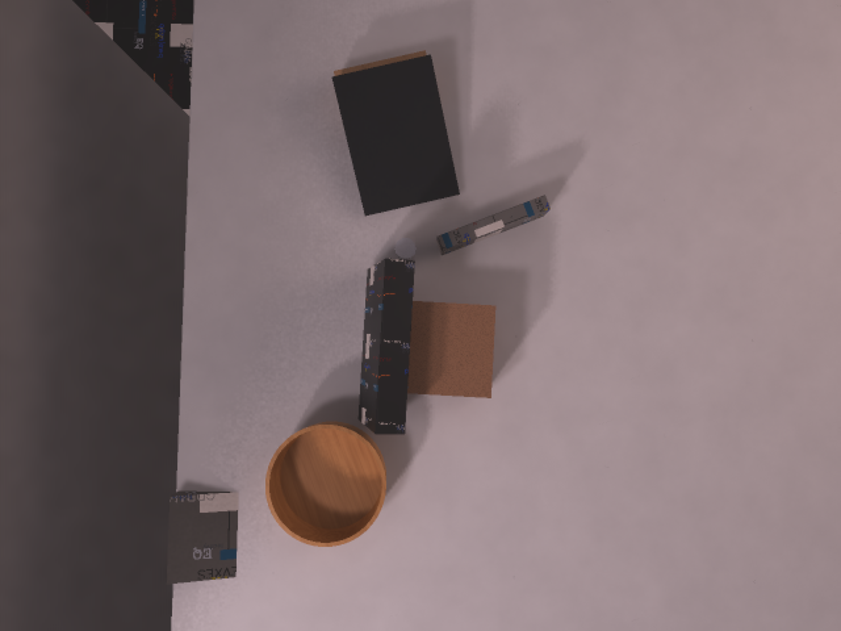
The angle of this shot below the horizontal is 87 degrees.
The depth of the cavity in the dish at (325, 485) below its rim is 4.1 cm.
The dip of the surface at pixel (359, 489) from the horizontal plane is 0 degrees.
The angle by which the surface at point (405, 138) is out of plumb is 76 degrees.
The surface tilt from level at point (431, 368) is 0 degrees.
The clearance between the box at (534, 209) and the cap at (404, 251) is 2.5 cm.
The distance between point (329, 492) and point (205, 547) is 14.9 cm.
